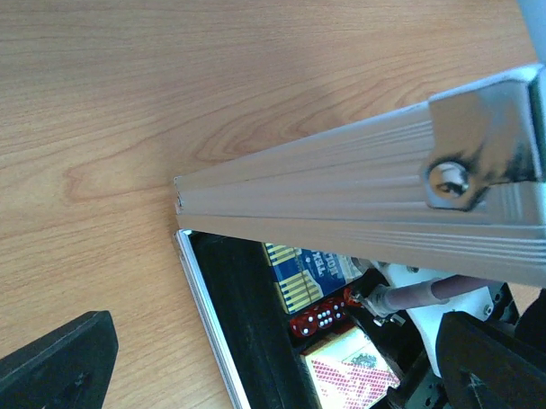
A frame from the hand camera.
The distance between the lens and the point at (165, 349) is 23.9 centimeters.
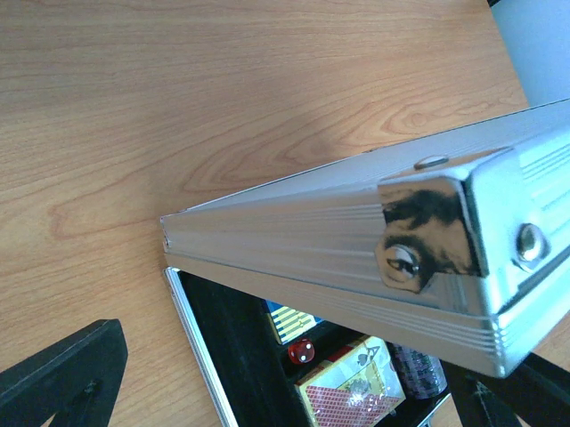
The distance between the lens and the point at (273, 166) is 31.4 centimeters.
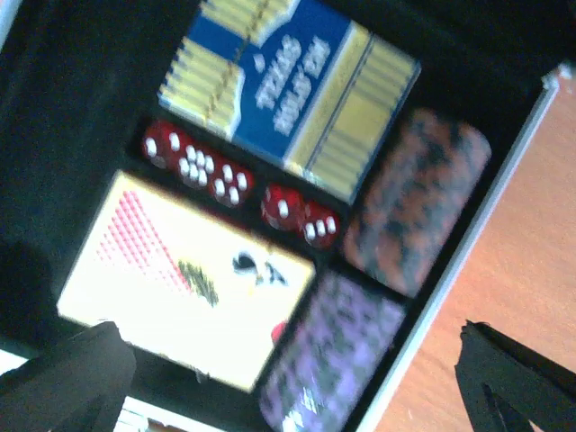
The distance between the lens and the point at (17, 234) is 15.4 centimeters.
